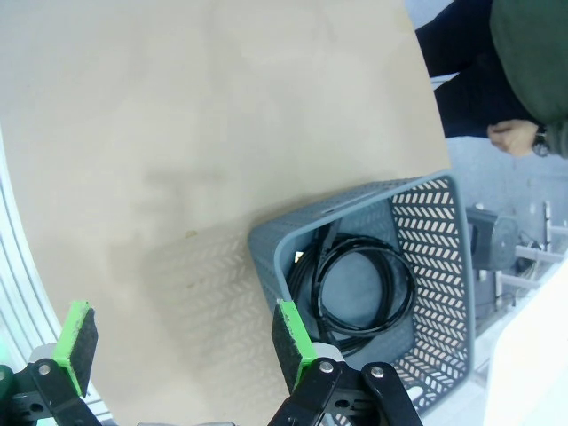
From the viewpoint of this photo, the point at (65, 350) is 8.6cm away.
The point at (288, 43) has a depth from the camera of 36.3cm.
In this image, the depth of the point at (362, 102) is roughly 40.4cm.
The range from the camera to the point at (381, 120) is 41.6cm.
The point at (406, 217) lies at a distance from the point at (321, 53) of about 24.6cm.
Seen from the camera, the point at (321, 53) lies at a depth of 37.9cm.
